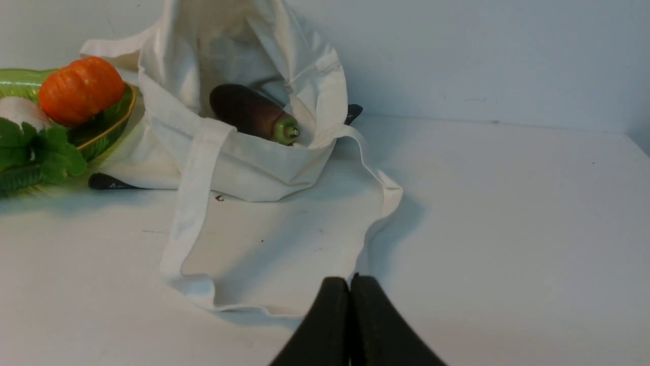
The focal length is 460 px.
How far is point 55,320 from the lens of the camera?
28.8 cm

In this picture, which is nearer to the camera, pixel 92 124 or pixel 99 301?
pixel 99 301

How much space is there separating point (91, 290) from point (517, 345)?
0.297 metres

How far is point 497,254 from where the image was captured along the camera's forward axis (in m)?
0.362

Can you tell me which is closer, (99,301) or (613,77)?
(99,301)

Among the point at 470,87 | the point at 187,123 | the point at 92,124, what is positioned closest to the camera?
the point at 187,123

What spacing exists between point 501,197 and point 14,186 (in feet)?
1.341

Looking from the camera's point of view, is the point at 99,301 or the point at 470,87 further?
the point at 470,87

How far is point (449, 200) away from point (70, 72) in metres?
0.363

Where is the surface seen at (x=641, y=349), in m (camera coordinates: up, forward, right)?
(-0.102, 0.292, 0.202)

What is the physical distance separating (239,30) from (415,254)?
0.299m

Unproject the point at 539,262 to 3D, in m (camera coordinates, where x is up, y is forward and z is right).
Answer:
(-0.057, 0.357, 0.166)

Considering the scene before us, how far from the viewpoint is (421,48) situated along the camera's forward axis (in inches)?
20.42

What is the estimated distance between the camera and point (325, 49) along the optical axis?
1.522ft

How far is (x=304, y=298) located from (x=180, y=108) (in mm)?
169

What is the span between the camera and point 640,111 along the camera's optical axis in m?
0.536

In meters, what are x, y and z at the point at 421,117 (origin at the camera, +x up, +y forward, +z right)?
(0.088, 0.568, 0.120)

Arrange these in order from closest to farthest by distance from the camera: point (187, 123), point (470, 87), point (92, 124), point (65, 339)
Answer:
point (65, 339) → point (187, 123) → point (92, 124) → point (470, 87)

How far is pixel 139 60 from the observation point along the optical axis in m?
0.376

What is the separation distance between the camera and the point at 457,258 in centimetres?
35.6

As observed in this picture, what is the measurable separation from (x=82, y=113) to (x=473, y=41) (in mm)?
407

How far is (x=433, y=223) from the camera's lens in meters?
0.391

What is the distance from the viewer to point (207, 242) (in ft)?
1.189
